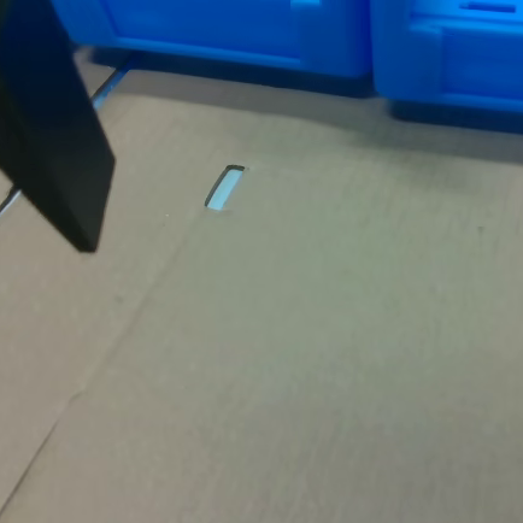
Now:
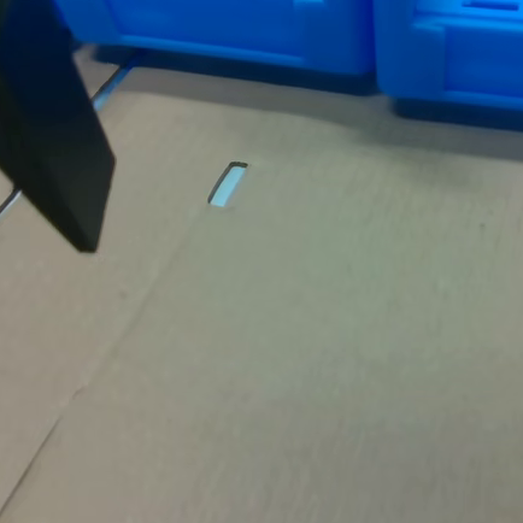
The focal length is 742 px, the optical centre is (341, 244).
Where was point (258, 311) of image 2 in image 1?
[255, 314]
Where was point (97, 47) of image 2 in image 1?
[93, 49]
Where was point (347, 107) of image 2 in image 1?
[345, 110]
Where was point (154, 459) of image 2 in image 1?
[151, 464]
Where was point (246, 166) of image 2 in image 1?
[243, 169]
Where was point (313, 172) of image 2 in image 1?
[311, 175]
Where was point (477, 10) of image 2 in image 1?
[475, 12]
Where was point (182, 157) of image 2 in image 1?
[179, 159]
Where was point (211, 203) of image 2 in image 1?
[208, 206]
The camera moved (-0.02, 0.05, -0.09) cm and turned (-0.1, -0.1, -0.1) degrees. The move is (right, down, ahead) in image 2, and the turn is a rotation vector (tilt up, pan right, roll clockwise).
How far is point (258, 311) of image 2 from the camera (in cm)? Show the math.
Match in image 1: (255, 314)
Lens distortion: small
With the camera's turn undone = (255, 314) rotated by (0.1, 0.1, 0.1) degrees = (256, 313)
Parallax in x = 256 - 258 = -2 px, too small to triangulate
Depth ≈ 26.6 cm
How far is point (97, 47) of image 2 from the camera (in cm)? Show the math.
Match in image 1: (93, 49)
Lens distortion: small
With the camera's turn undone = (93, 49) rotated by (0.1, 0.1, 0.1) degrees = (95, 47)
Parallax in x = 95 - 97 = -2 px, too small to triangulate
Depth ≈ 38.3 cm
